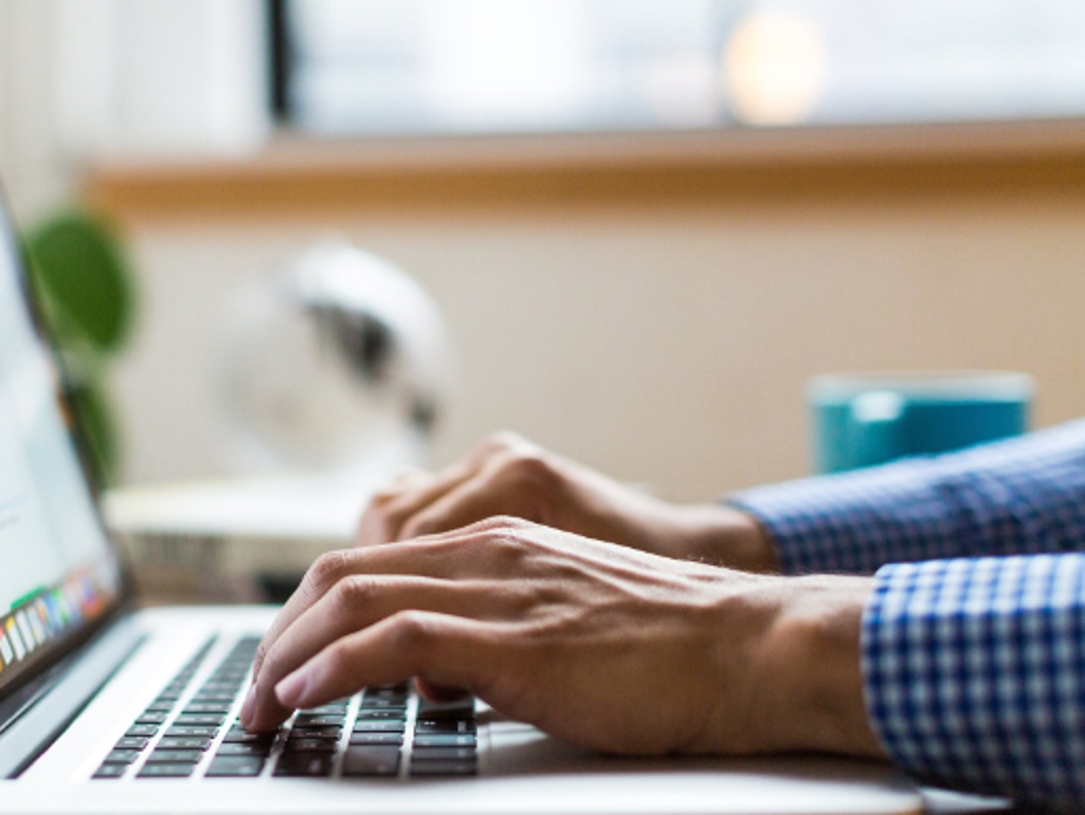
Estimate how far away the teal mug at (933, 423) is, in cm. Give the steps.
Endpoints: (808, 424), (1032, 406)
True span ≈ 16.1 cm
Span in pixels = √((1032 − 808)² + (424 − 406)²) = 225 px
Focal length ≈ 1230 px
Distance from the camera = focal length × true span / span in pixels = 1230 × 16.1 / 225 = 88.0 cm
